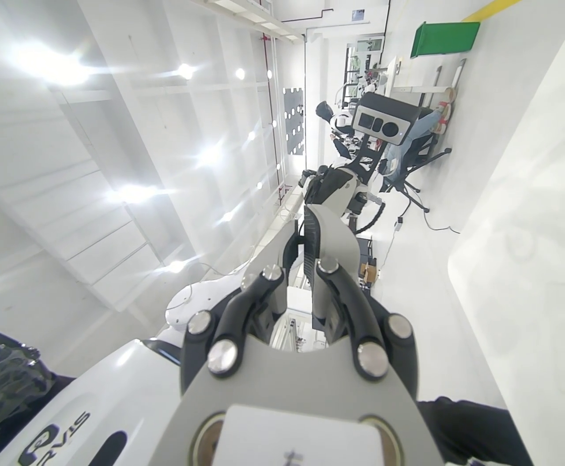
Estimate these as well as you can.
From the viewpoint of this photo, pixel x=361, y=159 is one foot away.
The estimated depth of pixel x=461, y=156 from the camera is six feet.
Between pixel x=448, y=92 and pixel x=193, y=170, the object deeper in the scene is pixel x=193, y=170.
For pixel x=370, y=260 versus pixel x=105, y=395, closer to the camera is pixel x=105, y=395.
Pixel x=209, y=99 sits fourteen feet from the camera.
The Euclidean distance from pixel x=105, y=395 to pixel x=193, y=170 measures fifteen feet.
